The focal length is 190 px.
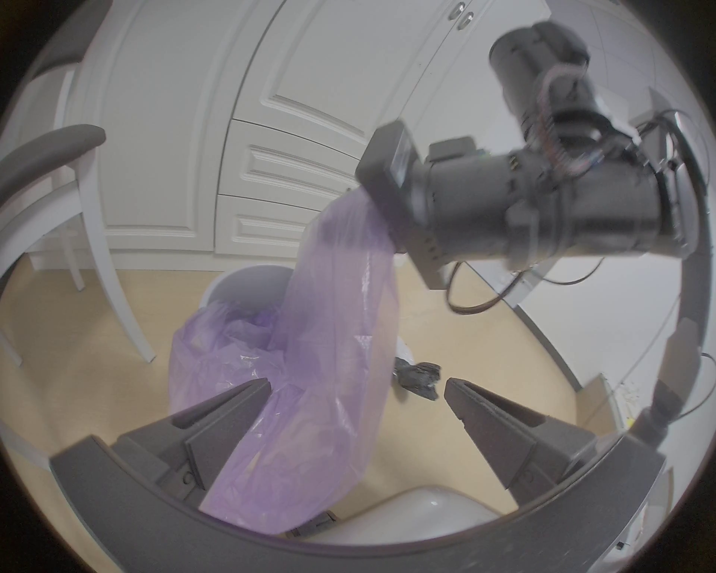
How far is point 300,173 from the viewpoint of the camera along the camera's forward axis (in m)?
0.454

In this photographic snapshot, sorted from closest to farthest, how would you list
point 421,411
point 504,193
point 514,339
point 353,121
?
point 504,193
point 353,121
point 421,411
point 514,339

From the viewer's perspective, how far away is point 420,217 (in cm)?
8.5

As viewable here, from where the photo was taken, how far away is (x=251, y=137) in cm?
33.8

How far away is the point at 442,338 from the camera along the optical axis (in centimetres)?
81.5

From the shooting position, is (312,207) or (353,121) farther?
(312,207)

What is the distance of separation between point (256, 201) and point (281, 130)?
0.193 metres

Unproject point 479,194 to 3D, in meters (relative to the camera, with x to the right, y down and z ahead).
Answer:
(0.054, -0.041, 0.072)

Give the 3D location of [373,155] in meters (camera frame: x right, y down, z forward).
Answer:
(0.007, -0.058, 0.074)

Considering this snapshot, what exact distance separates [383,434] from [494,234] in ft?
1.659

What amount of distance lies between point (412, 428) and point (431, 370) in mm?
168

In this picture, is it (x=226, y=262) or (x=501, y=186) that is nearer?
(x=501, y=186)

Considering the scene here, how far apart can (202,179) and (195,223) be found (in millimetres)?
122

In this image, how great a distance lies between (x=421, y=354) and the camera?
0.682 meters

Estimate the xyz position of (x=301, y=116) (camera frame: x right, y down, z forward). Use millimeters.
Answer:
(-131, -399, 350)

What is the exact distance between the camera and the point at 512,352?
102.4 cm

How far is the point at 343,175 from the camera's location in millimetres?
508

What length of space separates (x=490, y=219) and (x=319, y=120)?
0.505 m

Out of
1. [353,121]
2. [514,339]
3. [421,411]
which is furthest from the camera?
[514,339]

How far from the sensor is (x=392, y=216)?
8.5 centimetres

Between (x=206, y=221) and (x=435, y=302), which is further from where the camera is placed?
(x=435, y=302)

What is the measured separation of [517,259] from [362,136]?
54.8 cm

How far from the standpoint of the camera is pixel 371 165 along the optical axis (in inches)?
2.75
